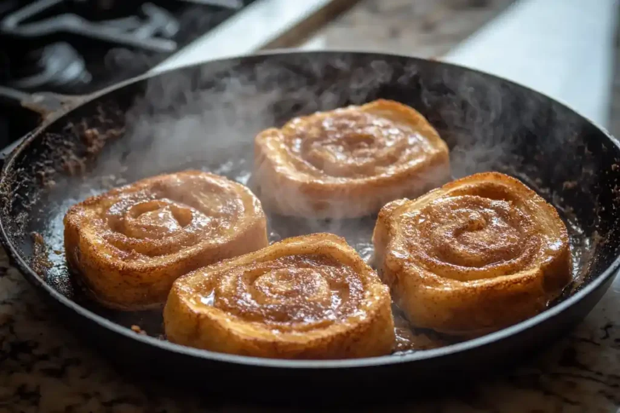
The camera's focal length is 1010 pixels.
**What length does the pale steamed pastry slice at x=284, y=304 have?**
around 9.5 centimetres

